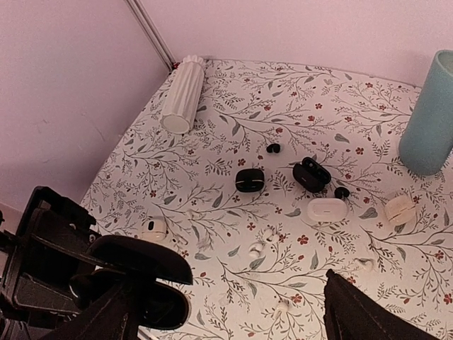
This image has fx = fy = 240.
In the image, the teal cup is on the right.
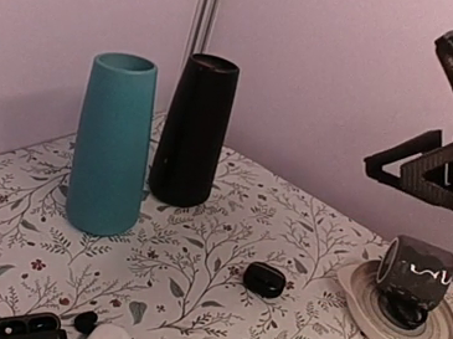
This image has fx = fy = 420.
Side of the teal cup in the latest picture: left.
